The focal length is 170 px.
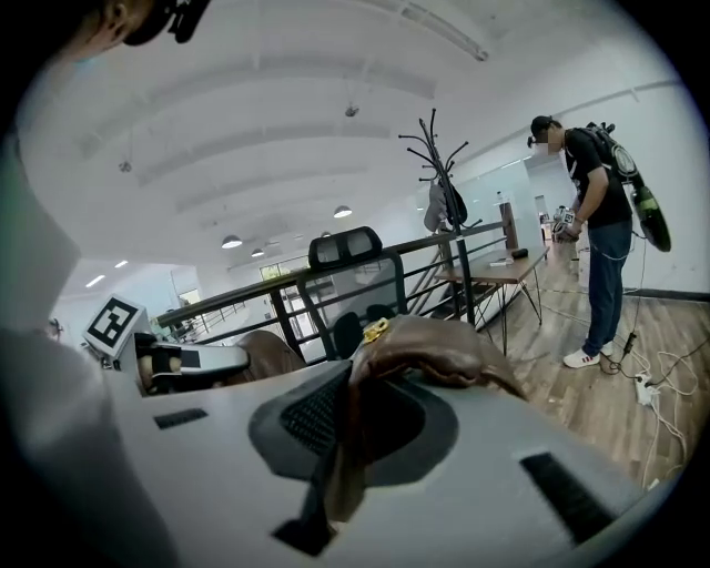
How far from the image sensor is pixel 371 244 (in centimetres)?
79.1

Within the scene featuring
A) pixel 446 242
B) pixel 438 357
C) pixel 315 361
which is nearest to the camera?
pixel 438 357

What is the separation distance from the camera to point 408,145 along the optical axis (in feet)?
9.802

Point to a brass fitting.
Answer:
(375,328)

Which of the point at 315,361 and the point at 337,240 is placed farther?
the point at 315,361

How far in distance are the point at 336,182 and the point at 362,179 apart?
748 millimetres

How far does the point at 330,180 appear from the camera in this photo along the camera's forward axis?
4193mm

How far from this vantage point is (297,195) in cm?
410.5

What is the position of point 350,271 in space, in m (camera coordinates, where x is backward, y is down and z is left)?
(-0.787, -0.043, 0.031)

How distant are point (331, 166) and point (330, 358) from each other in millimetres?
4590

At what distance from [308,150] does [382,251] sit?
3796 millimetres

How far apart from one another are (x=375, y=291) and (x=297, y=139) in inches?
146.47

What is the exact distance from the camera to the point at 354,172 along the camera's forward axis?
13.876ft

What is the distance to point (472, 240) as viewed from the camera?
1.609 metres

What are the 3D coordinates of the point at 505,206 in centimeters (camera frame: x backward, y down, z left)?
(-176.9, -103.1, -208.6)

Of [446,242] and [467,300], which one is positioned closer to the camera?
[467,300]

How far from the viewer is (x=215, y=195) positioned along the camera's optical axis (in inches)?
123.31

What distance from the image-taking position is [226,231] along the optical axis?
3778 mm
